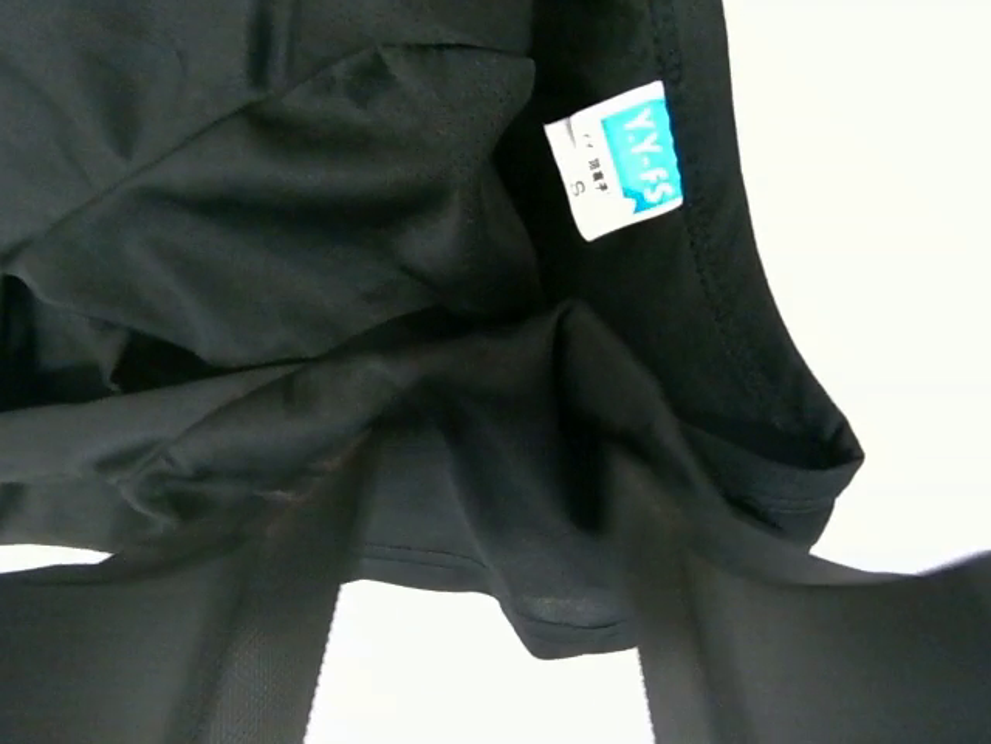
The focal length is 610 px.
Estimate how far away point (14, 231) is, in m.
0.169
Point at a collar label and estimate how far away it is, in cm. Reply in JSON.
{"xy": [617, 160], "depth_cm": 12.9}
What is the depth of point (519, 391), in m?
0.136
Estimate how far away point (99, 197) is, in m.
0.160
